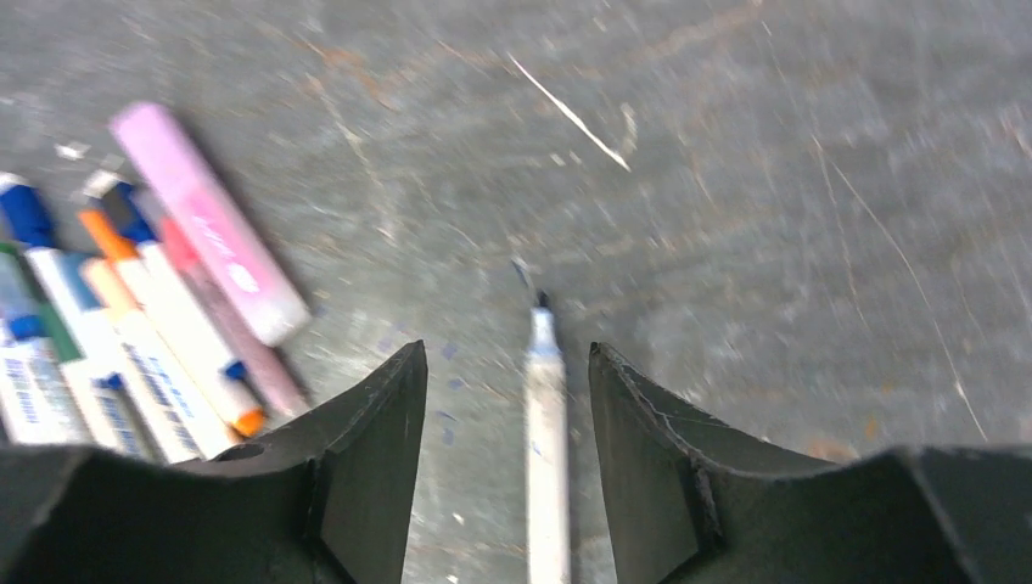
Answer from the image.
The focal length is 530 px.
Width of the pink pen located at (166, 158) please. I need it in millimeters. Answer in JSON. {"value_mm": 24}
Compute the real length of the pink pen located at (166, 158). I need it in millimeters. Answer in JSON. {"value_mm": 119}
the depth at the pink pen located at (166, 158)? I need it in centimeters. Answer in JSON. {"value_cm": 21.9}
